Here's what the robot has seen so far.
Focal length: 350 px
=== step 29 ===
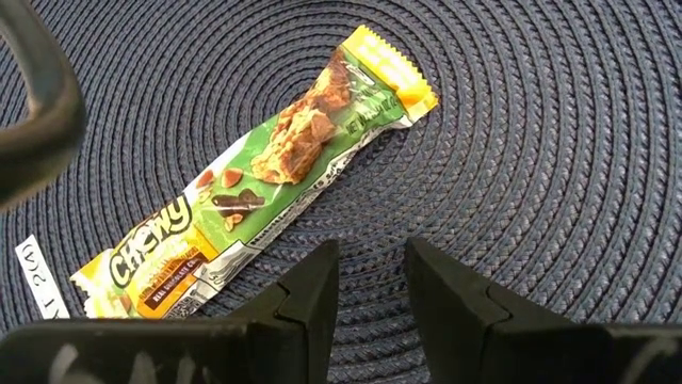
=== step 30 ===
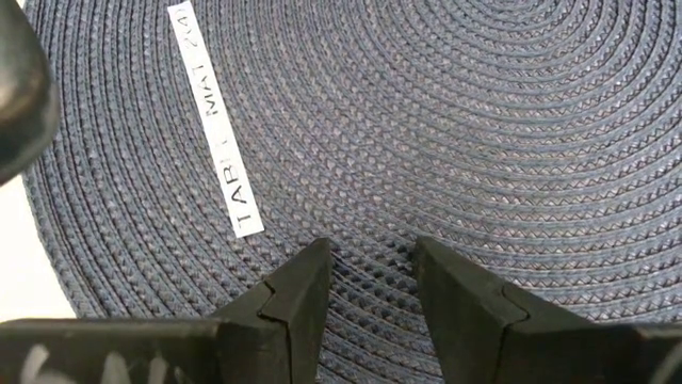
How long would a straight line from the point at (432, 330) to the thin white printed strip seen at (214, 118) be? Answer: about 0.094 metres
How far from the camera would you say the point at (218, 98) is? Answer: about 0.117 metres
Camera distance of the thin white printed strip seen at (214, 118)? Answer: about 0.115 metres
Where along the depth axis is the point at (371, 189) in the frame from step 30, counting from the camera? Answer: about 0.109 metres
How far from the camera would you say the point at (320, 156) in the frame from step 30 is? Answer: about 0.112 metres
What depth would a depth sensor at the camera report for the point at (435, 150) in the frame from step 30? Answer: about 0.112 metres
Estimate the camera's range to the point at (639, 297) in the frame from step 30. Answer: about 0.102 metres
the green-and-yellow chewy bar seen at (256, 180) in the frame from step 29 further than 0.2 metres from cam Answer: no
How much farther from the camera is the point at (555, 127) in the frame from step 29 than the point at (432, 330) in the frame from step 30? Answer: 0.021 metres
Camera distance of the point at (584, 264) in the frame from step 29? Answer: about 0.100 metres
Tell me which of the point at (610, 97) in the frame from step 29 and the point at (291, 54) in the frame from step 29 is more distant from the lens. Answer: the point at (291, 54) in the frame from step 29
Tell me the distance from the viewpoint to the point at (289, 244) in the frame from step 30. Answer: about 0.109 metres
